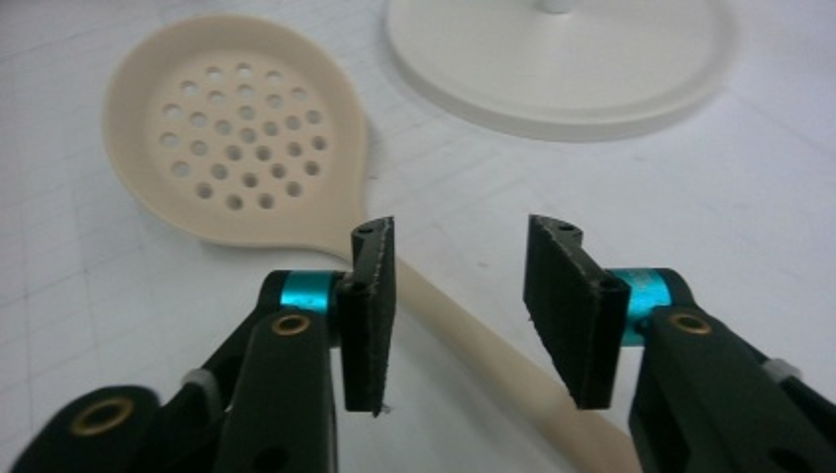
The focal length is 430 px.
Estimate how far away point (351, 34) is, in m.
0.27
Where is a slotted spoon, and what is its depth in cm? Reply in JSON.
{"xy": [235, 121], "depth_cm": 18.2}
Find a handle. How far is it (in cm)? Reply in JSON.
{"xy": [588, 438], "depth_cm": 13.3}
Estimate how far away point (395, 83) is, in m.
0.24
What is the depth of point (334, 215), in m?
0.19
